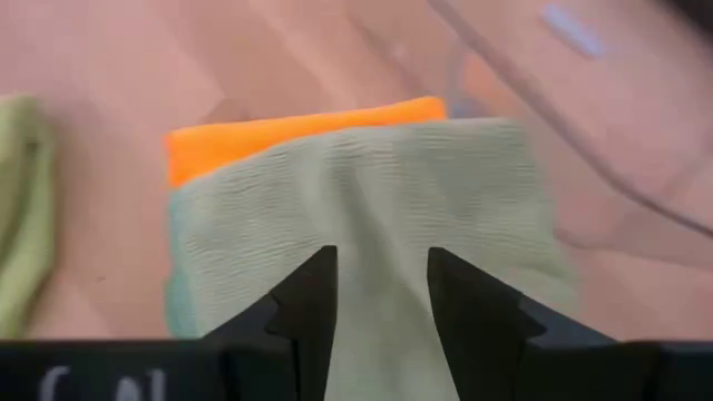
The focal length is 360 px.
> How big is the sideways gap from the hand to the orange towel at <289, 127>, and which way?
left by 4.5 cm
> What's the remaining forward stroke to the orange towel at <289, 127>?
about 8.8 cm
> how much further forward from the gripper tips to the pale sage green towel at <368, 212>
about 4.4 cm
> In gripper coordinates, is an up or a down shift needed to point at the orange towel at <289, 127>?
up
